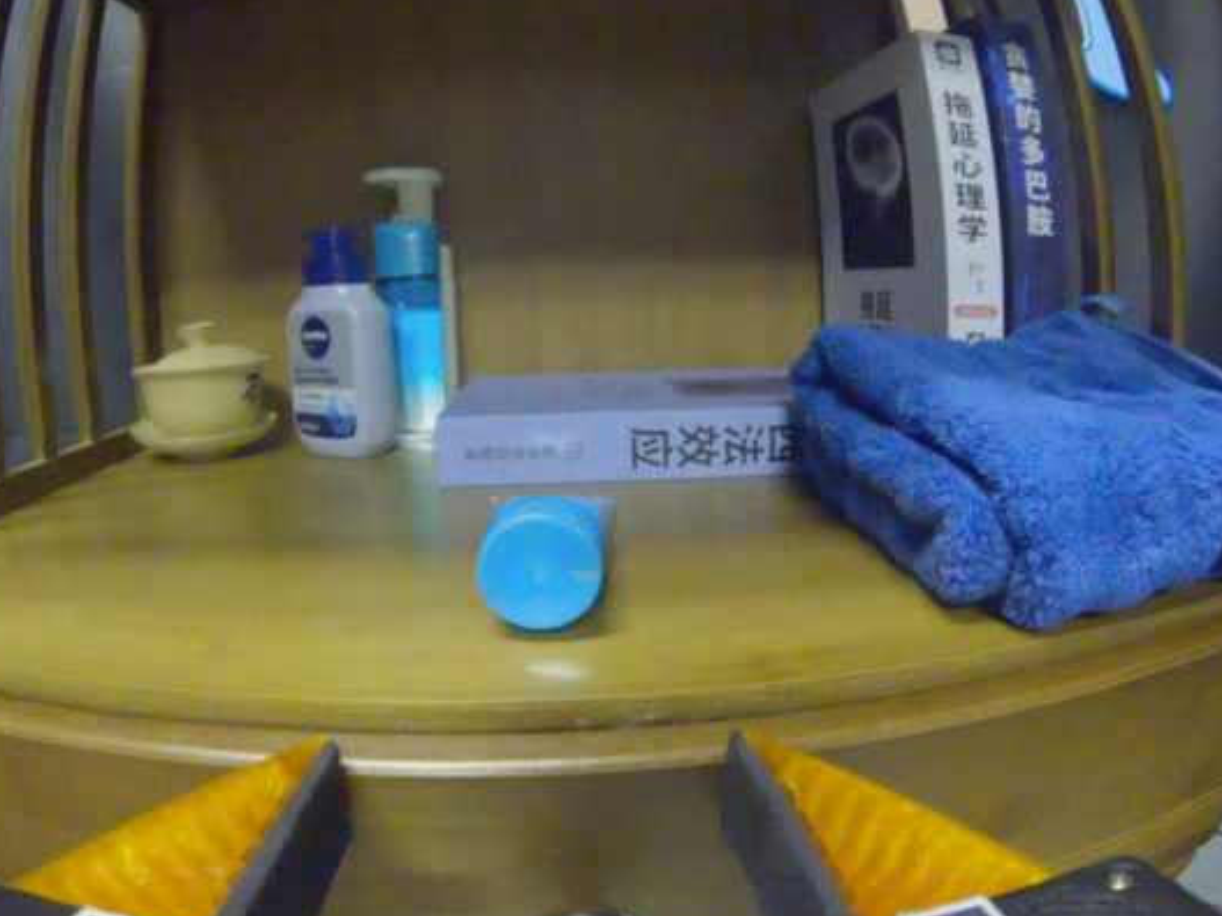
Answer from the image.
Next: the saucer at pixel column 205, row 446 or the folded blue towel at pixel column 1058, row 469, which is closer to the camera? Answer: folded blue towel
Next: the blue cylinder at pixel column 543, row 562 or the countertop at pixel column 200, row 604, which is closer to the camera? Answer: blue cylinder
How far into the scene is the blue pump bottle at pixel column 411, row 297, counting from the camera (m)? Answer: 0.401
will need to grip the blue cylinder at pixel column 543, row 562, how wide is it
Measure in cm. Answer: 3.1
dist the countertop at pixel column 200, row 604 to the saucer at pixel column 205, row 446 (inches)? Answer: 8.4
